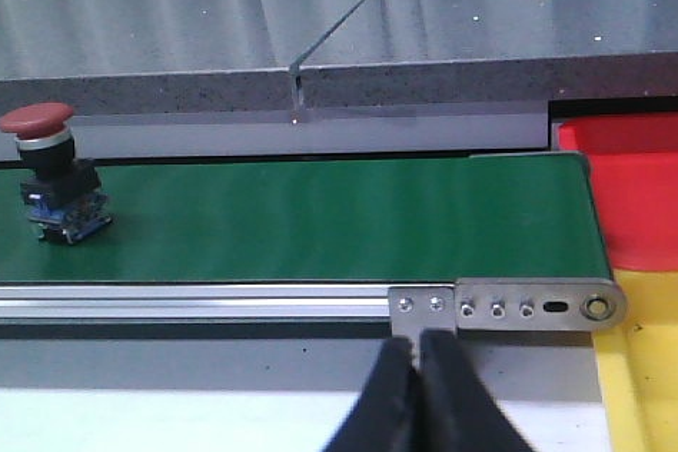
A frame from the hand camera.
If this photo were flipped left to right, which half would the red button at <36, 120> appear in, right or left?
right
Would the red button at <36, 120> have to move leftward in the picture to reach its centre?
no
